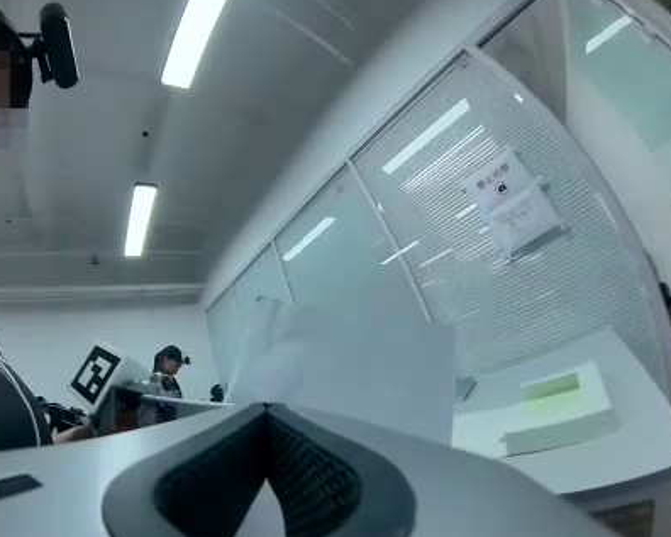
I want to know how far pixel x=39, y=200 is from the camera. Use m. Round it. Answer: About 1.88 metres.
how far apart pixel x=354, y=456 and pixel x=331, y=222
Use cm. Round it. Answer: Approximately 211 centimetres.
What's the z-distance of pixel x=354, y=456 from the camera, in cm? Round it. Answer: It's about 7 centimetres away.
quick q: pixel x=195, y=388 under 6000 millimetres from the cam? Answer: Yes
